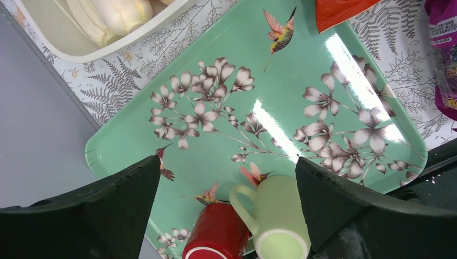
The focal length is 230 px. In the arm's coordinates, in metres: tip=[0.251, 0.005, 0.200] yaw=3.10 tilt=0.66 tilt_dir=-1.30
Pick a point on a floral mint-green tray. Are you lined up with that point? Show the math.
Floral mint-green tray: at (239, 116)
Where the gripper would land, going straight down: (258, 113)
Offset right in the image ≈ -0.028 m
Offset up in the image ≈ -0.005 m
Image right, in the arm's axes = (cos(yaw), sin(yaw)) = (cos(3.10), sin(3.10)) = (-0.999, 0.042)
Image up, in the arm's axes = (-sin(yaw), cos(yaw)) = (-0.042, -0.999)
Move = offset right * image right + offset up * image up = -0.028 * (-0.999, 0.042) + (-0.005) * (-0.042, -0.999) = (0.028, 0.004) m
New position = tip + move = (0.251, 0.005) + (0.028, 0.004) = (0.279, 0.009) m
Length of the move = sqrt(0.028^2 + 0.004^2) = 0.028 m
Lined up (within 0.02 m)? 0.028 >= 0.02, so no
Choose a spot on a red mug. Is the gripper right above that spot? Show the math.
Red mug: at (219, 236)
Where the gripper would land, going straight down: (258, 113)
Offset right in the image ≈ -0.041 m
Offset up in the image ≈ -0.160 m
Image right, in the arm's axes = (cos(yaw), sin(yaw)) = (cos(3.10), sin(3.10)) = (-0.999, 0.042)
Image up, in the arm's axes = (-sin(yaw), cos(yaw)) = (-0.042, -0.999)
Move = offset right * image right + offset up * image up = -0.041 * (-0.999, 0.042) + (-0.160) * (-0.042, -0.999) = (0.048, 0.158) m
New position = tip + move = (0.251, 0.005) + (0.048, 0.158) = (0.299, 0.163) m
Length of the move = sqrt(0.048^2 + 0.158^2) = 0.165 m
Lined up (within 0.02 m)? 0.165 >= 0.02, so no
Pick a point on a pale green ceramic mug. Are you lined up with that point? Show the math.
Pale green ceramic mug: at (275, 222)
Where the gripper would land, going straight down: (258, 113)
Offset right in the image ≈ 0.033 m
Offset up in the image ≈ -0.108 m
Image right, in the arm's axes = (cos(yaw), sin(yaw)) = (cos(3.10), sin(3.10)) = (-0.999, 0.042)
Image up, in the arm's axes = (-sin(yaw), cos(yaw)) = (-0.042, -0.999)
Move = offset right * image right + offset up * image up = 0.033 * (-0.999, 0.042) + (-0.108) * (-0.042, -0.999) = (-0.028, 0.109) m
New position = tip + move = (0.251, 0.005) + (-0.028, 0.109) = (0.223, 0.114) m
Length of the move = sqrt((-0.028)^2 + 0.109^2) = 0.113 m
Lined up (within 0.02 m)? 0.113 >= 0.02, so no
